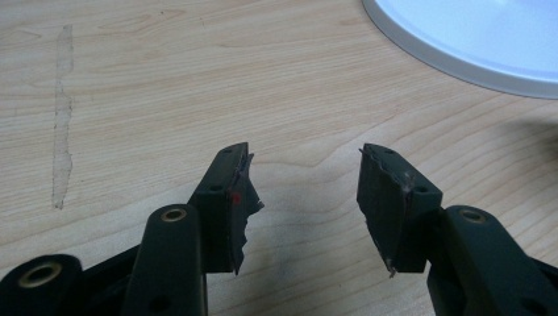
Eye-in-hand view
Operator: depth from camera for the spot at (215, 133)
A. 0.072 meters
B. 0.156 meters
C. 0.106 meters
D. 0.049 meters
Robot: B.
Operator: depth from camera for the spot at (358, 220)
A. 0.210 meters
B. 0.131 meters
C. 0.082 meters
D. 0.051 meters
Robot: B.
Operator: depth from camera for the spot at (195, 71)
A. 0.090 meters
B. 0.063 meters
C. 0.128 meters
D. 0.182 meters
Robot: D.
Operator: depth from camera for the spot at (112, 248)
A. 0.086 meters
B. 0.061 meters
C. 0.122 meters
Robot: C.
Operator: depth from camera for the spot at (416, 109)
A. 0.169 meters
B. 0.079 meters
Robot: A.
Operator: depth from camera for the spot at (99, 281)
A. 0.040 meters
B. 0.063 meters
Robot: B.
